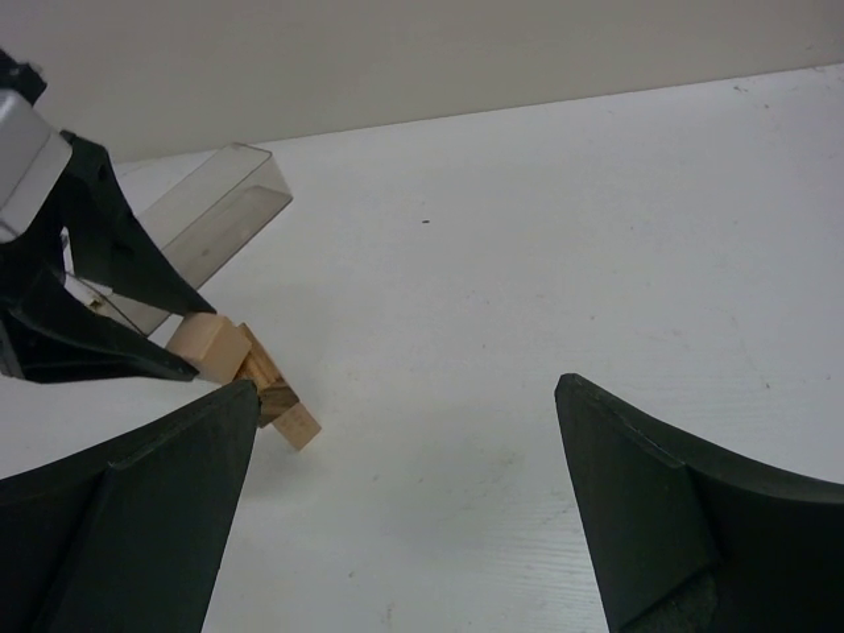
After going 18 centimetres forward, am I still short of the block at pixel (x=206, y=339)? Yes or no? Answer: No
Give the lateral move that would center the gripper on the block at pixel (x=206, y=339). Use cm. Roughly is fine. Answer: 11 left
